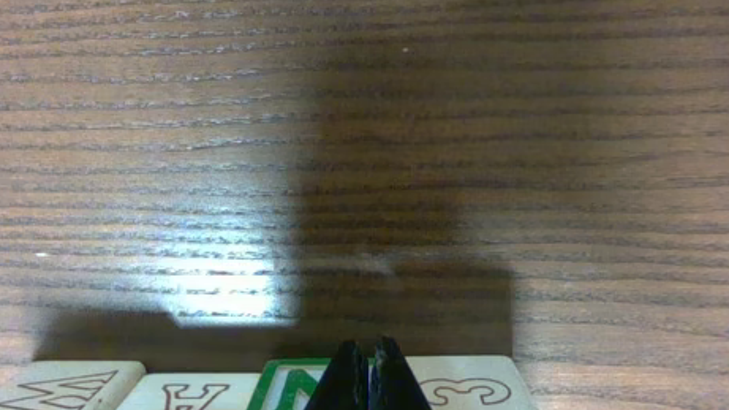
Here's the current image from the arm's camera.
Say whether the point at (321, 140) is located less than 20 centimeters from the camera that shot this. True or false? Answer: True
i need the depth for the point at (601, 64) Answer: 11.2 centimeters
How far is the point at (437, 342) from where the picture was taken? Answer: 12.4 centimeters
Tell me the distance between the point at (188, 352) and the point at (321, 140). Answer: 6.2 centimeters
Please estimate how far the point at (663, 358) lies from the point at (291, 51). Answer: 11.3 centimeters
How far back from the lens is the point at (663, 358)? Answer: 12.4 centimeters
